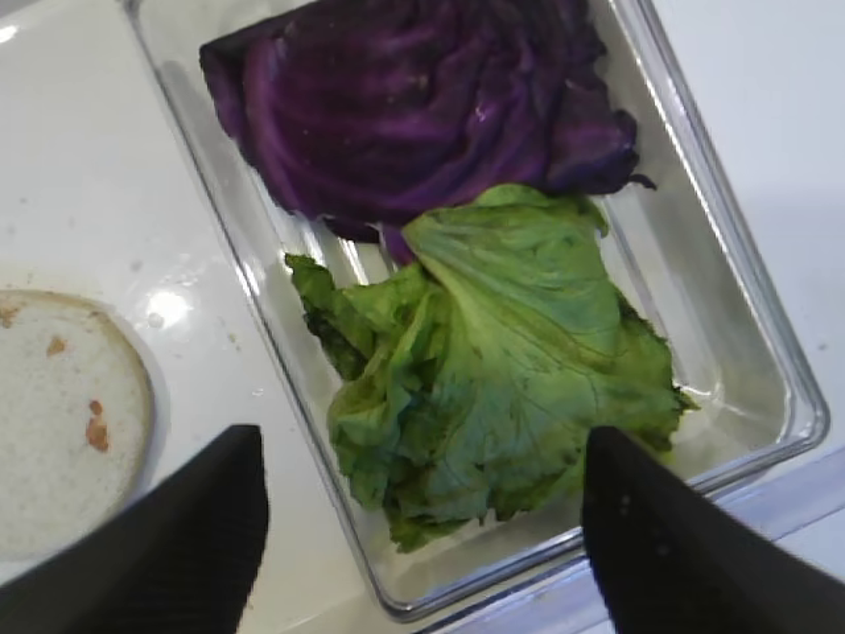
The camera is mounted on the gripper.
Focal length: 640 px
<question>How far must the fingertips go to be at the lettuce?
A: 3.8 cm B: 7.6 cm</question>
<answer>B</answer>
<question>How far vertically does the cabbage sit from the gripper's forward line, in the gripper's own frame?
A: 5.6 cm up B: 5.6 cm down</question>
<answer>A</answer>
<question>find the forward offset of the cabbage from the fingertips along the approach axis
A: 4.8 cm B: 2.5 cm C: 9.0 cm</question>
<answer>C</answer>
